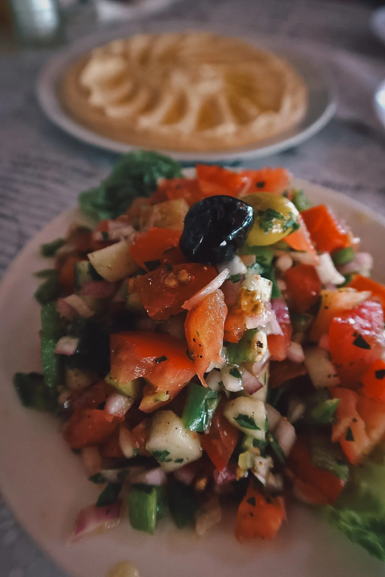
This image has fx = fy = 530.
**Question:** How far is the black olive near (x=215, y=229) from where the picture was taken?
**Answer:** 17.8 centimeters.

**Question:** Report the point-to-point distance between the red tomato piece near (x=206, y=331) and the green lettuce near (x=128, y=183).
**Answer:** 12.3 centimeters.

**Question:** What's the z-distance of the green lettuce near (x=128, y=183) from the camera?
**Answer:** 27.0 centimeters.

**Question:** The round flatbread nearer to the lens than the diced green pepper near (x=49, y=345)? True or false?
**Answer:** False.

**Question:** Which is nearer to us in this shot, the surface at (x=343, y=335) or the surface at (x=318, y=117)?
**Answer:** The surface at (x=343, y=335).

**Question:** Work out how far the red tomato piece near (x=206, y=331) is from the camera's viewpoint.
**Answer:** 17.4 centimeters.

